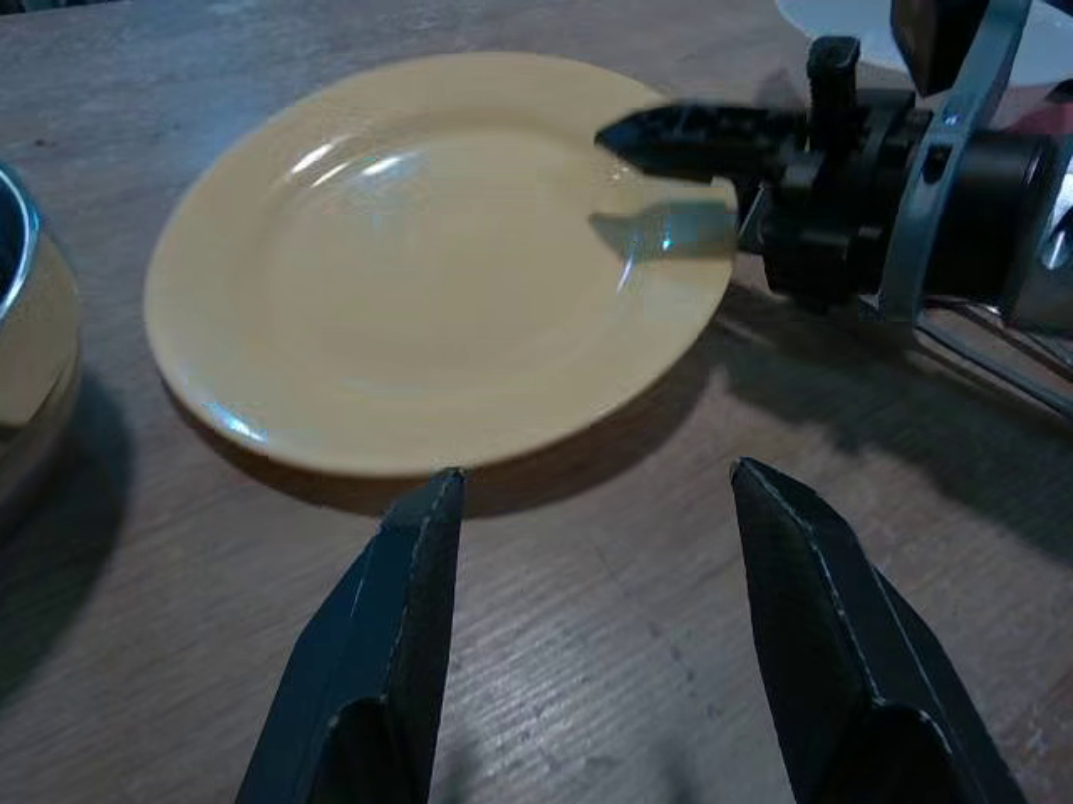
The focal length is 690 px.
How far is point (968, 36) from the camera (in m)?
0.226
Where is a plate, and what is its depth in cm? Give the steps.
Location: (414, 280)
Edge pixels: (150, 336), (731, 191)
Apparent size = sqrt((731 - 150)^2 + (336 - 191)^2) = 599 px
Physical size ≈ 21.5 cm
Depth = focal length * physical size / apparent size = 690 * 21.5 / 599 = 24.8 cm
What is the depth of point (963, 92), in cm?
18.8
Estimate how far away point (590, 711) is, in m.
0.177
